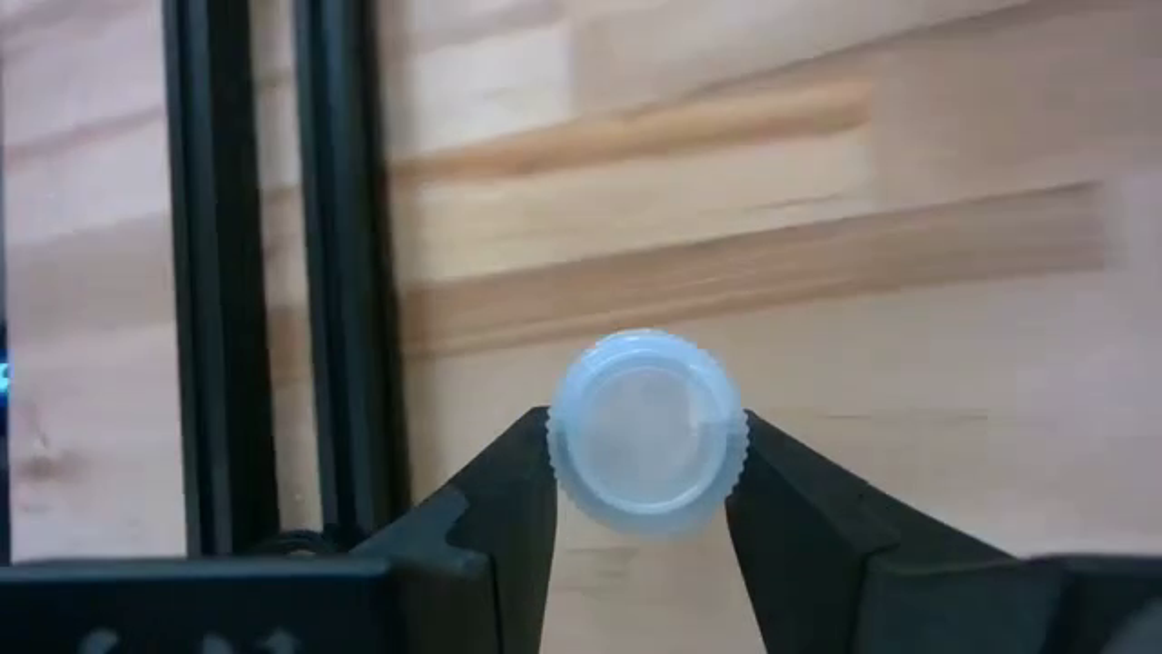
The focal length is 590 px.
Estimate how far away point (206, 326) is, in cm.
19.5
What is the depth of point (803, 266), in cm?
16.0
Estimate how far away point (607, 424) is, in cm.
8.4
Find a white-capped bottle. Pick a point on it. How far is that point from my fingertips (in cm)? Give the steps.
Where the fingertips would meet: pixel (640, 435), depth ≈ 11.0 cm
White-capped bottle: pixel (647, 431), depth ≈ 8.3 cm
Forward = object depth - fingertip depth = 8.3 - 11.0 = -2.7 cm
Right of the fingertips ≈ -0.1 cm
Down from the fingertips ≈ -0.5 cm
Total distance = √(forward² + right² + down²) = √((-2.7)² + (-0.1)² + (-0.5)²) = 2.7 cm
